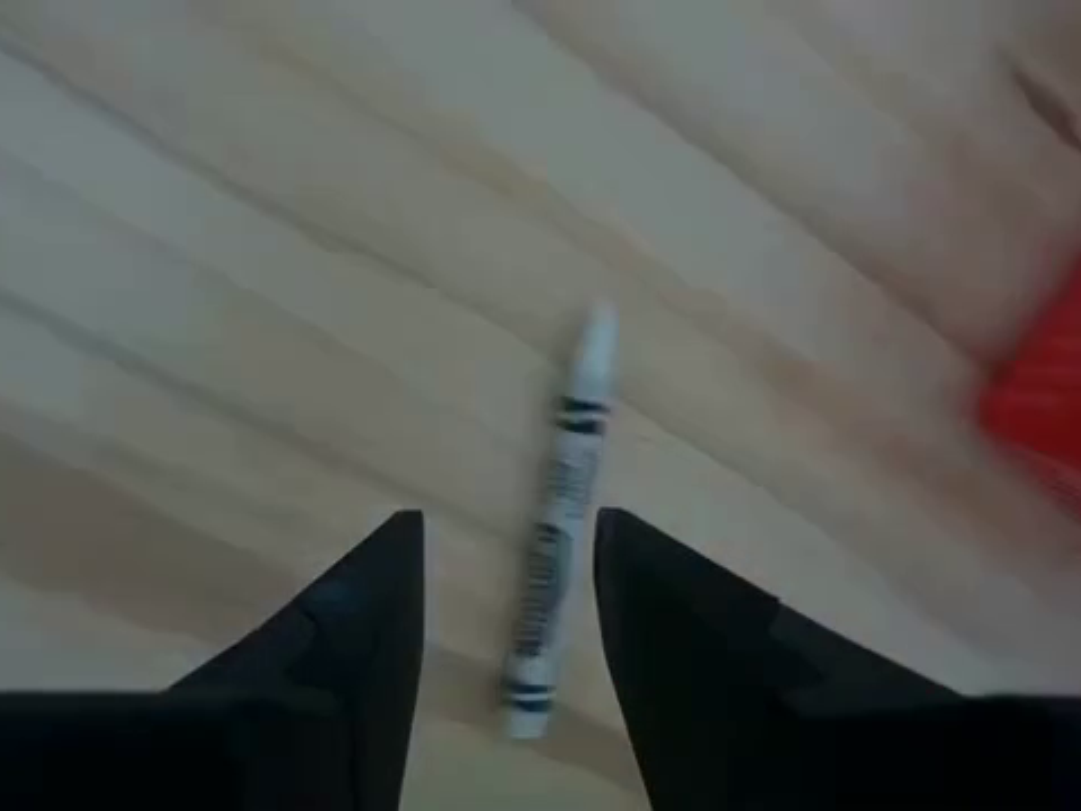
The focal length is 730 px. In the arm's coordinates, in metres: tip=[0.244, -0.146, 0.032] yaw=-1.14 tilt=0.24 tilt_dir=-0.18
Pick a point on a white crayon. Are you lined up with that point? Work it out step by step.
White crayon: pixel (532, 672)
Spot straight below the gripper: (470, 470)
Offset right in the image ≈ 0.014 m
Offset up in the image ≈ -0.046 m
Image right, in the arm's axes = (cos(yaw), sin(yaw)) = (cos(-1.14), sin(-1.14)) = (0.418, -0.909)
Image up, in the arm's axes = (-sin(yaw), cos(yaw)) = (0.909, 0.418)
Move = offset right * image right + offset up * image up = 0.014 * (0.418, -0.909) + (-0.046) * (0.909, 0.418) = (-0.036, -0.032) m
Goal = tip + move = (0.244, -0.146) + (-0.036, -0.032) = (0.208, -0.178) m
Length of the move = sqrt((-0.036)^2 + (-0.032)^2) = 0.048 m
Lined up (within 0.02 m)? 0.048 >= 0.02, so no
